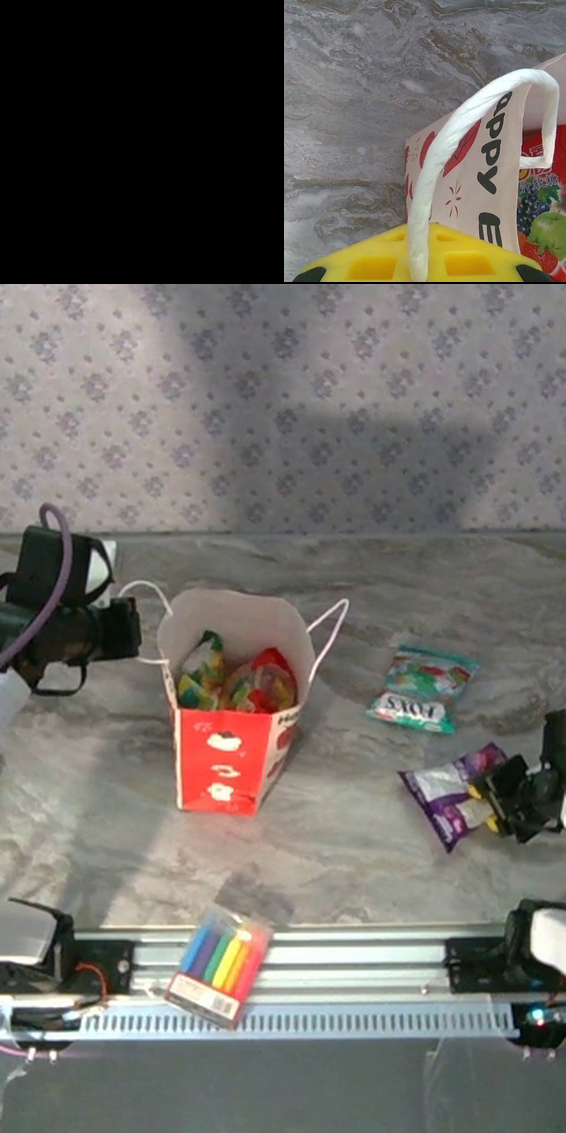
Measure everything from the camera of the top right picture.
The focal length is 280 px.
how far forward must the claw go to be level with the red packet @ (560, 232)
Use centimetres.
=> 8.9
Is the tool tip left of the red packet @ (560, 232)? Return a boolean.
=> true
